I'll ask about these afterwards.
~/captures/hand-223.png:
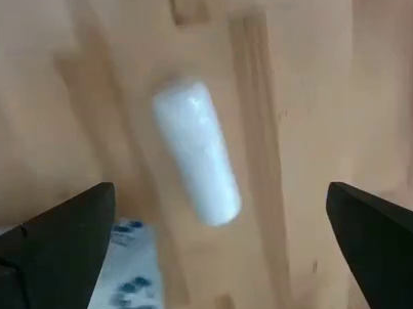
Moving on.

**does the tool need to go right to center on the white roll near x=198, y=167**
no

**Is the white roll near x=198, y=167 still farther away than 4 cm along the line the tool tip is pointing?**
yes

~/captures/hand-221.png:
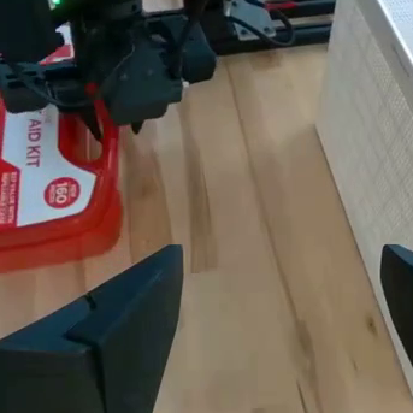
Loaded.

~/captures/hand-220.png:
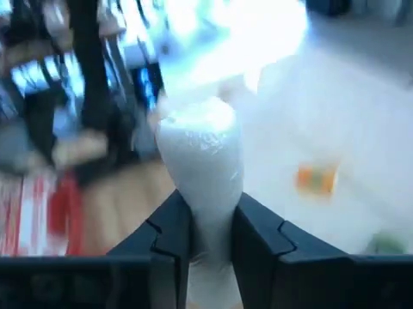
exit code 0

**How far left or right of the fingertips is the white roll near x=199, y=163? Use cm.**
Should be 0.7 cm left.

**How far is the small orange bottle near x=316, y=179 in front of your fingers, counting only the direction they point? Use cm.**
I'd say 35.2 cm.

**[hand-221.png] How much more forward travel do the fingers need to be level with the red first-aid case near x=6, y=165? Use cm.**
About 21.8 cm.

